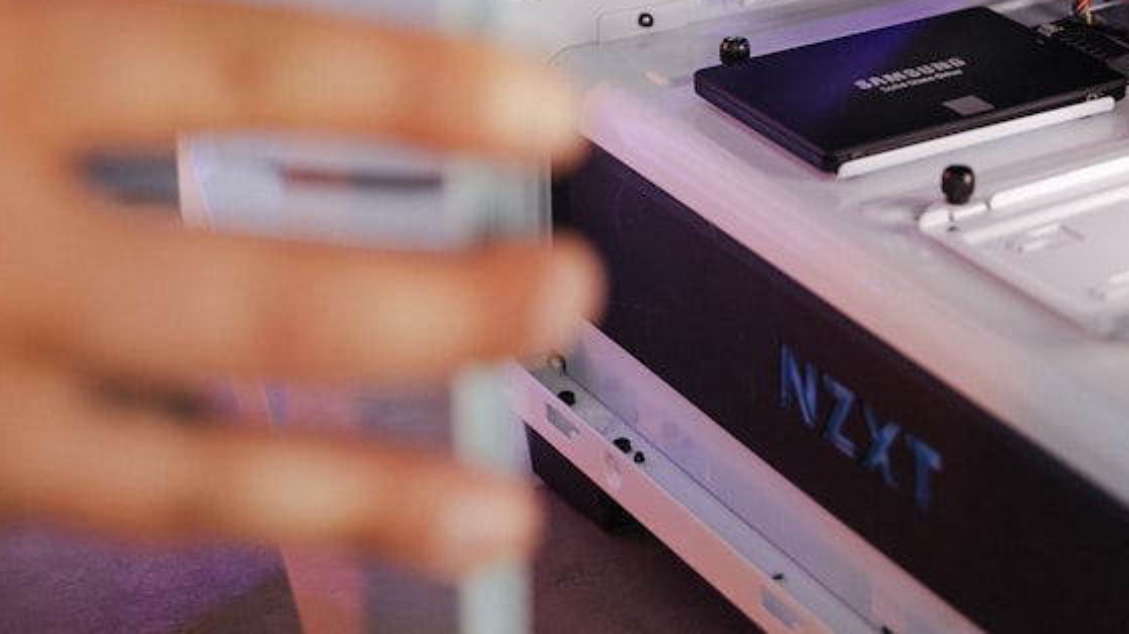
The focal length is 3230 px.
Can you tell how far the nzxt logo seen at (860,430) is from the camera? Measure in centimetres. 80.8 centimeters
Can you tell how far point (925,377) is from the camera? Measure in centimetres. 78.4 centimeters
Can you tell how far point (544,3) is from the camera? Measure in centimetres. 95.8 centimeters
Can you tell how far point (179,21) is from the camera? Measure in centimetres. 43.7 centimeters
